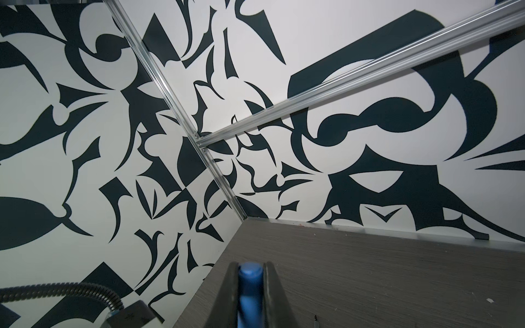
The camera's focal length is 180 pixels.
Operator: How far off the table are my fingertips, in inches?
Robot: 16.5 inches.
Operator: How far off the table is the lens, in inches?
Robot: 19.4 inches.
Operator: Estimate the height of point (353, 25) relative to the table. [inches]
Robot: 19.1 inches.
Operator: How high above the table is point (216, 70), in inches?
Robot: 22.4 inches.
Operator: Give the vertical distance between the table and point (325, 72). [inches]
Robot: 17.0 inches.
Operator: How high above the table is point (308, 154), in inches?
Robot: 9.7 inches.
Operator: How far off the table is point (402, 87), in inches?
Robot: 13.8 inches.
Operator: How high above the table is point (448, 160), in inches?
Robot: 7.1 inches.
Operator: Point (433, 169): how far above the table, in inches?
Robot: 6.5 inches.
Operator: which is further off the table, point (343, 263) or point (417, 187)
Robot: Point (417, 187).
